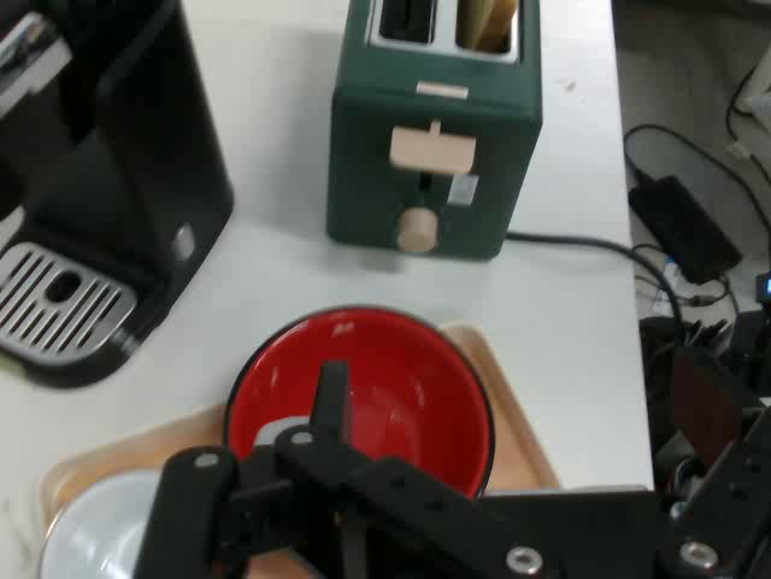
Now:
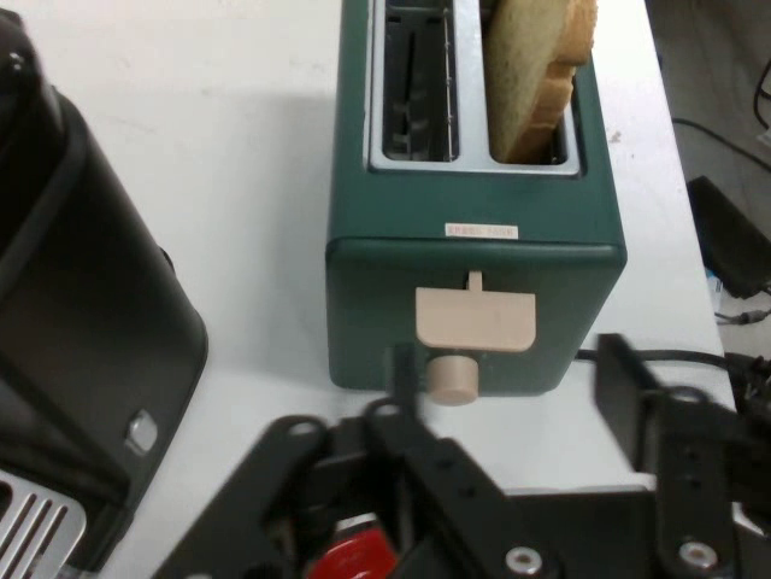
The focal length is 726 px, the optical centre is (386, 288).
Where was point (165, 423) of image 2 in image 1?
[199, 245]
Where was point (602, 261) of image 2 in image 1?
[525, 121]
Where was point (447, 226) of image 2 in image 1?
[419, 83]
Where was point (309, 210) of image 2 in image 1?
[320, 116]
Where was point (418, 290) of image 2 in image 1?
[395, 127]
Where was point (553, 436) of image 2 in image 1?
[492, 290]
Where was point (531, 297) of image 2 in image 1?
[473, 139]
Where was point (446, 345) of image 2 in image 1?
[411, 169]
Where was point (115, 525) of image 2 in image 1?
[156, 308]
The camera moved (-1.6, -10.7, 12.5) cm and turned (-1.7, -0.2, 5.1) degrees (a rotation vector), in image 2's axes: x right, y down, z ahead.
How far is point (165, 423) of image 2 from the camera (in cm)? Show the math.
In image 1: (199, 245)
Lens distortion: small
Without the rotation = (199, 245) rotated by (1.7, 0.2, -5.1) degrees = (197, 240)
Shift in y = 240 − 423 = -183 px
Pixels from centre = 240 − 288 = -48 px
Depth = (focal length × move down − pixels from centre × move ahead) / shift = (726 × (-10.7) − (-48) × 12.5) / (-183) = (-7768.2 − (-600)) / (-183) = -7168.2 / (-183) = 39.2 cm
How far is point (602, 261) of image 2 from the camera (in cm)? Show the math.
In image 1: (525, 121)
Lens distortion: small
Without the rotation = (525, 121) rotated by (1.7, 0.2, -5.1) degrees = (512, 86)
Shift in y = 86 − 261 = -175 px
Pixels from centre = 86 − 288 = -202 px
Depth = (focal length × move down − pixels from centre × move ahead) / shift = (726 × (-10.7) − (-202) × 12.5) / (-175) = (-7768.2 − (-2525)) / (-175) = -5243.2 / (-175) = 30.0 cm
